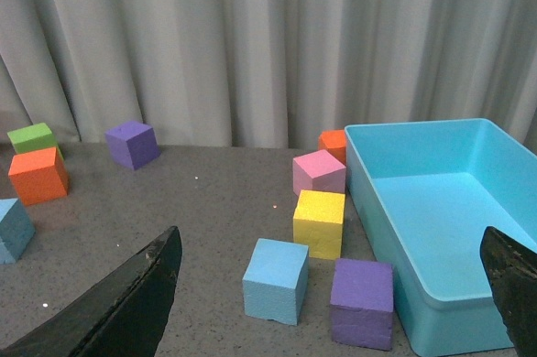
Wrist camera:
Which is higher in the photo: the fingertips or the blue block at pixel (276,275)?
the fingertips
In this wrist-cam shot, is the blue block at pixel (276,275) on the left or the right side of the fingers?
left
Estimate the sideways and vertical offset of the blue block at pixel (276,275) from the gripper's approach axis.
26 millimeters to the left; 220 millimeters down
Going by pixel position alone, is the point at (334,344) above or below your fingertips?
below
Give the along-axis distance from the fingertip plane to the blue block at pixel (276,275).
181 millimeters
